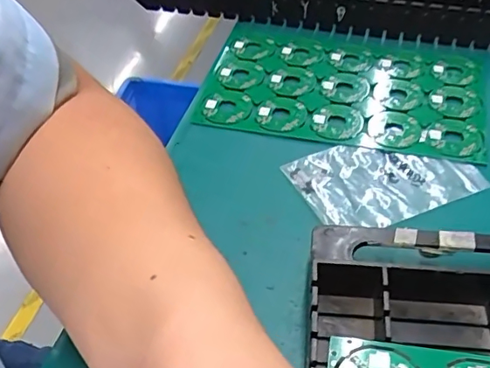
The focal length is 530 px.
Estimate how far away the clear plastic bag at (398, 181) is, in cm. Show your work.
Opposite edges: (283, 173), (489, 184)
Real size ~ 14.4 cm
Size in the image = sqrt((489 - 283)**2 + (184 - 173)**2) = 206 px
Depth = focal length * real size / size in the image = 530 * 14.4 / 206 = 37.0 cm
